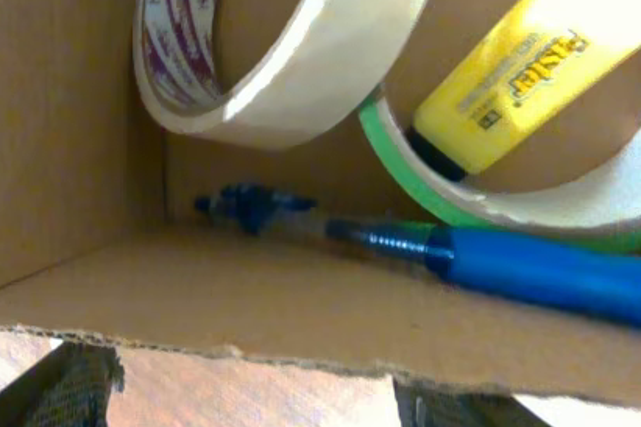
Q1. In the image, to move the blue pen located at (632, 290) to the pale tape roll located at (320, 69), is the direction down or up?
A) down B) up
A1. B

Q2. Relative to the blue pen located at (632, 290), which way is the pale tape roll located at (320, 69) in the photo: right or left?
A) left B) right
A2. A

